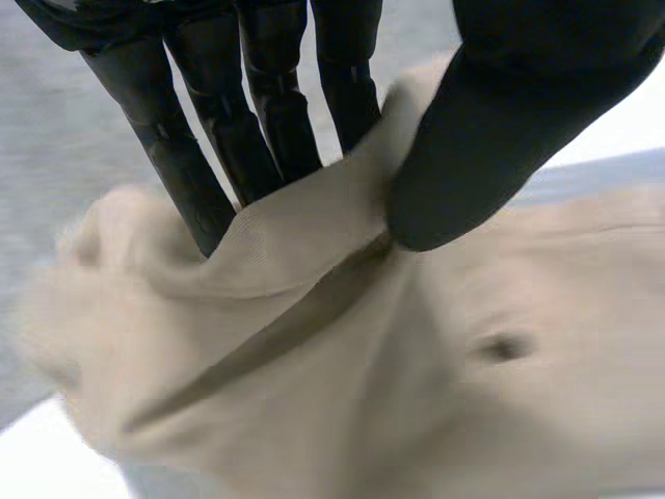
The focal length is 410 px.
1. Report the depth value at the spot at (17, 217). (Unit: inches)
Approximately 19.5 in.
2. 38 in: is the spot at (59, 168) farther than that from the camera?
no
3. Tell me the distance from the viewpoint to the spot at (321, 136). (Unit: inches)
Maybe 30.1 in.
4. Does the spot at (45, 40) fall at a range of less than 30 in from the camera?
yes
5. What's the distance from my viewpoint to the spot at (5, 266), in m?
Depth: 0.489 m.
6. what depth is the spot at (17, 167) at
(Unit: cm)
Somewhere near 49.5 cm.
